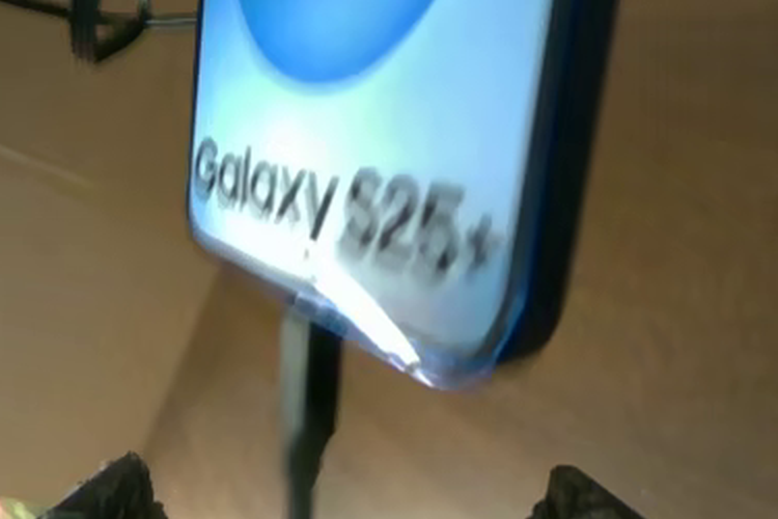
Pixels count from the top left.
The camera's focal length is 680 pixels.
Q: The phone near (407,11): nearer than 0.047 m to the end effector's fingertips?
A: no
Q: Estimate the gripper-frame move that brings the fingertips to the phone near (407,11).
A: 0.006 m right, 0.064 m up, 0.006 m forward
